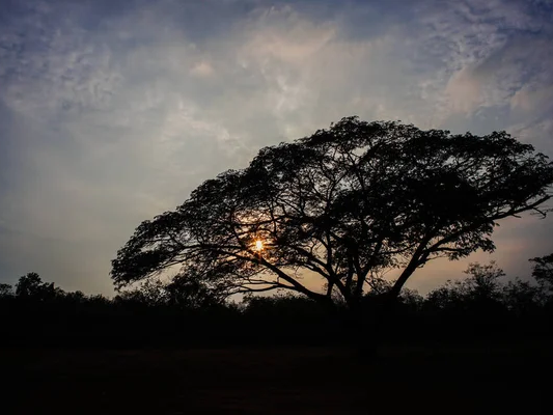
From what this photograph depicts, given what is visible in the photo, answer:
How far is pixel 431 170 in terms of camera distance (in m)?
12.3

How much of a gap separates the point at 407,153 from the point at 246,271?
7246mm

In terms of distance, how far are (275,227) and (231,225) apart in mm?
1572

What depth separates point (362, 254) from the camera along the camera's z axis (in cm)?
1333

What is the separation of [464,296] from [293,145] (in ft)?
94.3

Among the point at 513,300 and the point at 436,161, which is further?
the point at 513,300

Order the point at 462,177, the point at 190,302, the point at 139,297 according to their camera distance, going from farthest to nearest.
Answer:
1. the point at 139,297
2. the point at 190,302
3. the point at 462,177

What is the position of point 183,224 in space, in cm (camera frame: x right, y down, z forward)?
(-337, 62, 1401)

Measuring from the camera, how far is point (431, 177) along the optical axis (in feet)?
39.3

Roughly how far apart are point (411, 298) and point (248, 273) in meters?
28.7

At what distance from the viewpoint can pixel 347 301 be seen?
48.4 ft

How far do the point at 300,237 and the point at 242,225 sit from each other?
209 centimetres

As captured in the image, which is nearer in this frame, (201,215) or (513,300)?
(201,215)

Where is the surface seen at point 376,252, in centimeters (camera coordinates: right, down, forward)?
(329, 149, 1292)

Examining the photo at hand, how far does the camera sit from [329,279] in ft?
48.3

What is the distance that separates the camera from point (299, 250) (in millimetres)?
14014

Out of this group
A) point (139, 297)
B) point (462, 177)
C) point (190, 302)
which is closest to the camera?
point (462, 177)

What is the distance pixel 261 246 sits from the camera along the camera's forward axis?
46.7 ft

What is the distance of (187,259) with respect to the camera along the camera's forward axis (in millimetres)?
14491

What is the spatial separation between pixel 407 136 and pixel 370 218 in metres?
3.31

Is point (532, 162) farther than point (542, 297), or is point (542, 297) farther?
point (542, 297)

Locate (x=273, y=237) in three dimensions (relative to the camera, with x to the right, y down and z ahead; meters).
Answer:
(-0.12, 1.07, 14.11)

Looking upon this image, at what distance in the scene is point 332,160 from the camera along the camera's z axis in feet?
46.1
